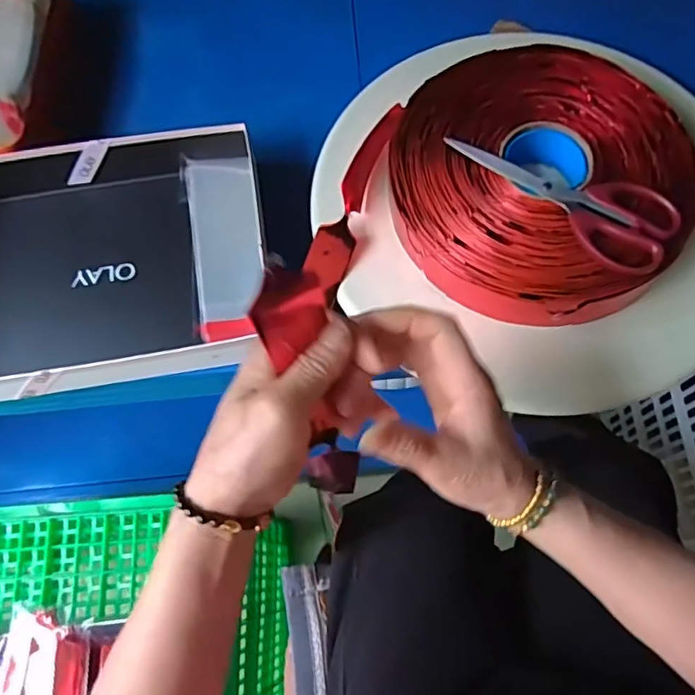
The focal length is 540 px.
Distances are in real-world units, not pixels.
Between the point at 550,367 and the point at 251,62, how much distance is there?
0.47 meters

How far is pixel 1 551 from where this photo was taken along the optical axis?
67.6cm

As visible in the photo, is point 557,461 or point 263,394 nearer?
point 263,394

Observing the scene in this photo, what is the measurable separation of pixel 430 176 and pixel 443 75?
0.391ft

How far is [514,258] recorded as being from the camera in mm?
440

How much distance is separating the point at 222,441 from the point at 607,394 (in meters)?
0.33

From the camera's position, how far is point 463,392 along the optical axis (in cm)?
28.4

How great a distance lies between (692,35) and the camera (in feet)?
2.74

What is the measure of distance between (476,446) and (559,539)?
82 mm

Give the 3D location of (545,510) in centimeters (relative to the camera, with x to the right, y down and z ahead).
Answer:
(11.1, 9.1, 28.8)

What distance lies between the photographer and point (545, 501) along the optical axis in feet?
0.95

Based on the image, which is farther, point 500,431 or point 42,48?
point 42,48

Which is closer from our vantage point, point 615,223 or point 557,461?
point 615,223

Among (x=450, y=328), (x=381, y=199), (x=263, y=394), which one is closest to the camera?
(x=263, y=394)

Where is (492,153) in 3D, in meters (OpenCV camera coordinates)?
(0.128, -0.167, 0.479)

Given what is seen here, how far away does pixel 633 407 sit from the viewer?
0.81 meters

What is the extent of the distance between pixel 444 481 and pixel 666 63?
90.2cm

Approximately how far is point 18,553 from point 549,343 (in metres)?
0.67

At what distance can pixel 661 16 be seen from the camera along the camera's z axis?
87.4 centimetres

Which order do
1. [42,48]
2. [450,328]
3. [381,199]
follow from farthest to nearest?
1. [42,48]
2. [381,199]
3. [450,328]

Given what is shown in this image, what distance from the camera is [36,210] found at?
1.810 feet

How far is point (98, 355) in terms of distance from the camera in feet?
1.72

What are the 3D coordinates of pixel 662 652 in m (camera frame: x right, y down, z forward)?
(0.193, 0.186, 0.302)
